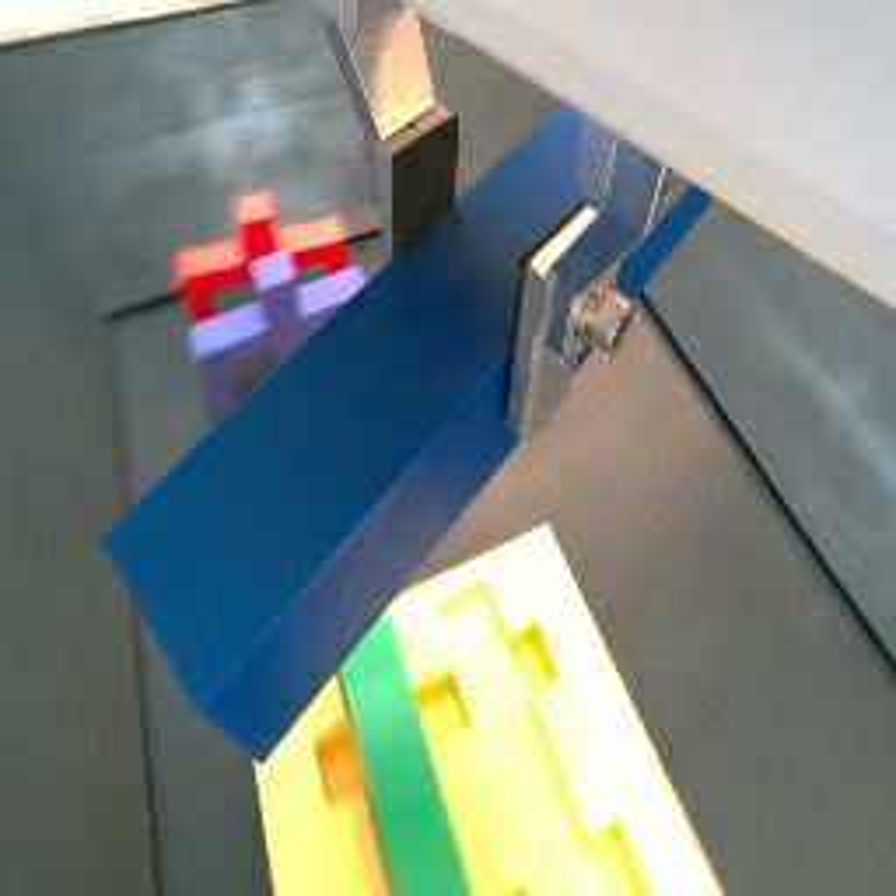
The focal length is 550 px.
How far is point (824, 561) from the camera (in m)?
0.46
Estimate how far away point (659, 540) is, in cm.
46.9
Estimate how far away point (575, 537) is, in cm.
46.8
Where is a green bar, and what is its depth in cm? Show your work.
Position in the image: (418, 845)
Opposite edges: (365, 772), (429, 754)
Apparent size = √((429 - 365)² + (772 - 754)²) = 66 px
Actual size ≈ 3.6 cm
Depth = focal length · actual size / apparent size = 550 · 3.6 / 66 = 30.0 cm
